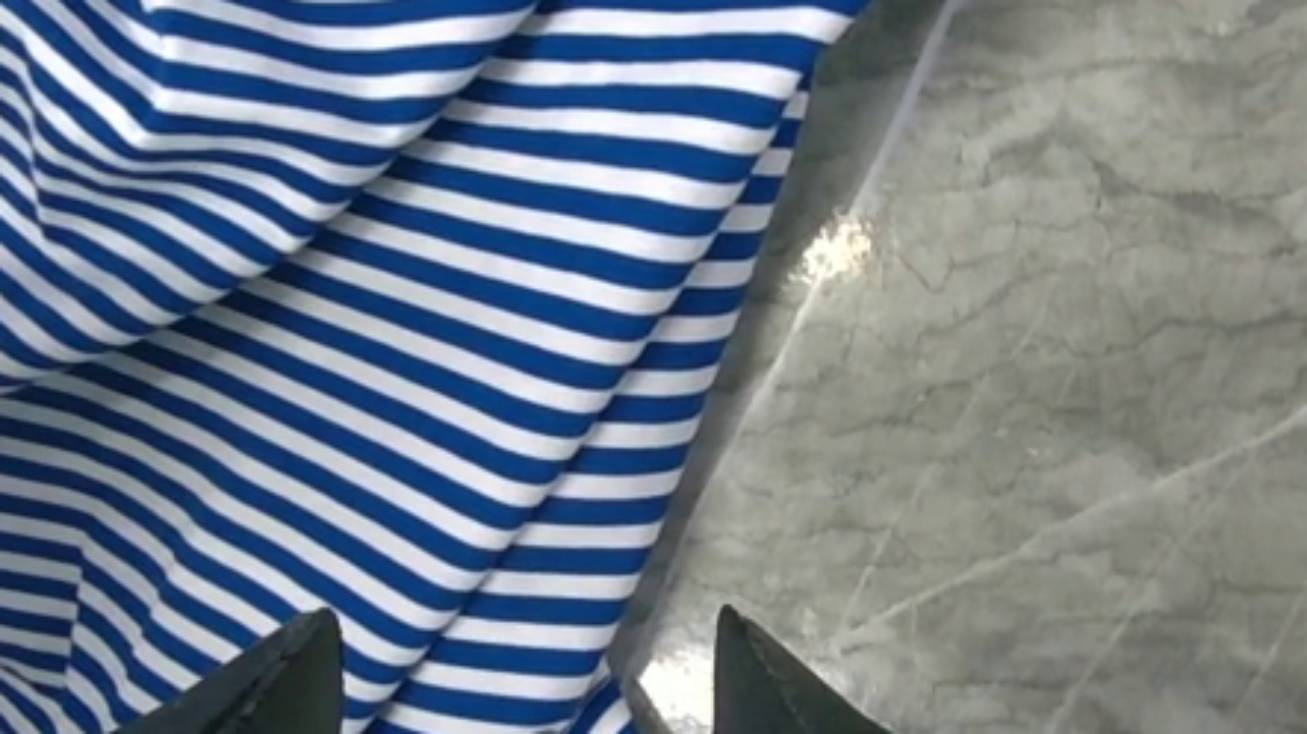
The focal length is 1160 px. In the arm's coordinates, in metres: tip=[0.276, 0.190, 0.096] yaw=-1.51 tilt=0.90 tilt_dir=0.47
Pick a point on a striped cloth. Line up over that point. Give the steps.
Striped cloth: at (240, 198)
Spot straight below the gripper: (738, 567)
Offset right in the image: about -0.099 m
Offset up in the image: about 0.074 m
Image right, in the arm's axes = (cos(yaw), sin(yaw)) = (cos(-1.51), sin(-1.51)) = (0.061, -0.998)
Image up, in the arm's axes = (-sin(yaw), cos(yaw)) = (0.998, 0.061)
Move = offset right * image right + offset up * image up = -0.099 * (0.061, -0.998) + 0.074 * (0.998, 0.061) = (0.068, 0.103) m
Goal = tip + move = (0.276, 0.190) + (0.068, 0.103) = (0.344, 0.293) m
Length of the move = sqrt(0.068^2 + 0.103^2) = 0.123 m
Lined up to begin with (within 0.02 m)? 0.123 >= 0.02, so no
